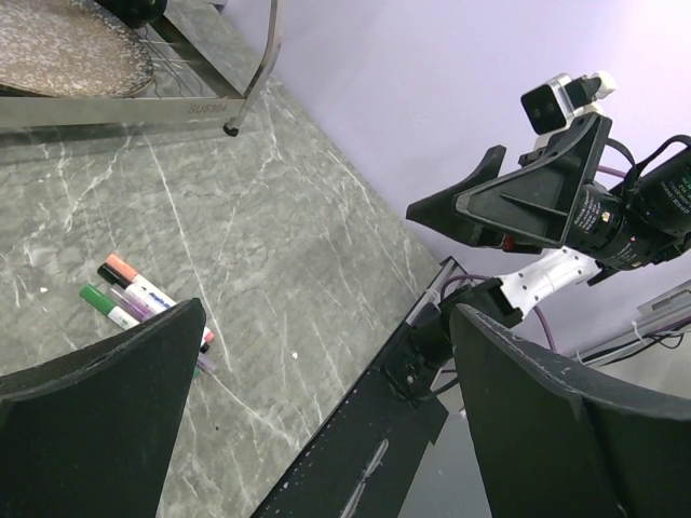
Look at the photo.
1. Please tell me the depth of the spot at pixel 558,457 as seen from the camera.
~0.074 metres.
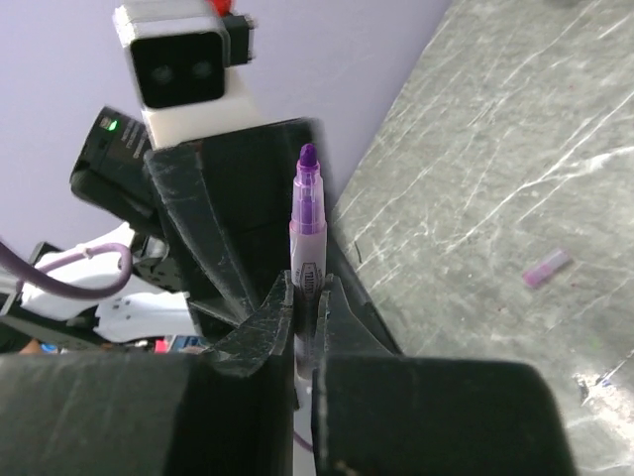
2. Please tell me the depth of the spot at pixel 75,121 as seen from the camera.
~0.580 metres.
